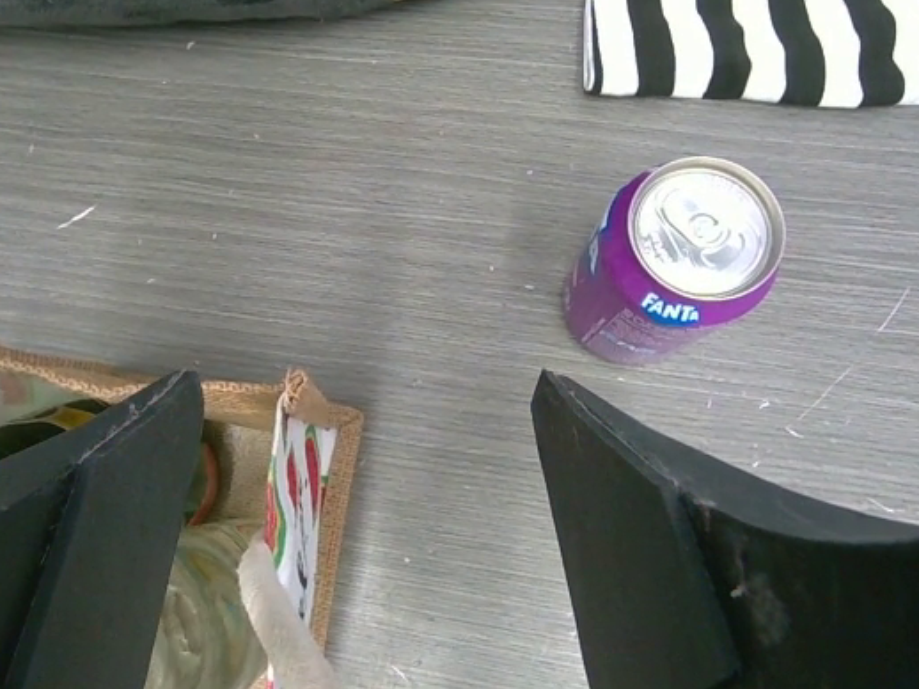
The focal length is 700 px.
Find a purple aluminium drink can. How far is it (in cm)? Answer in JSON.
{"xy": [682, 254], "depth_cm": 24.4}
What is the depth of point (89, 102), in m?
0.414
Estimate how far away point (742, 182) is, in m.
0.249
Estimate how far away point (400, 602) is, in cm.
33.2
